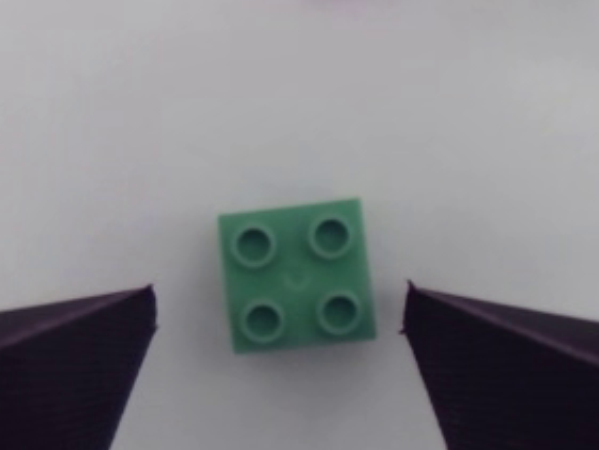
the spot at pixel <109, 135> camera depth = 12.4 centimeters.
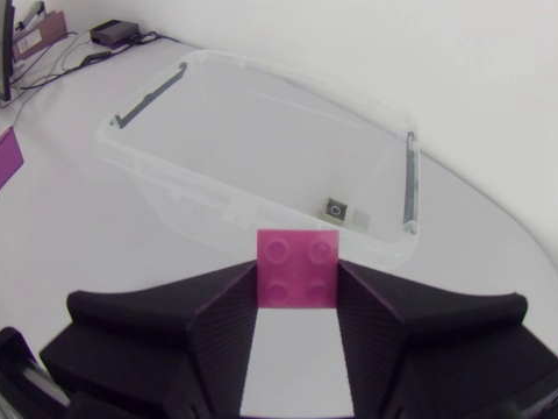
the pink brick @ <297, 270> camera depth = 9.6 centimeters.
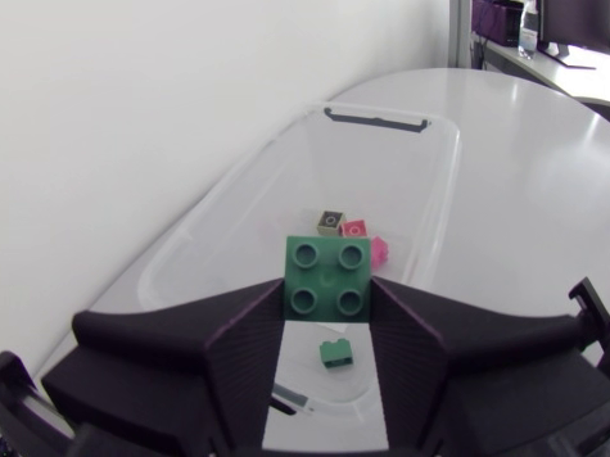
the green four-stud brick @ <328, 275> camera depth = 9.9 centimeters.
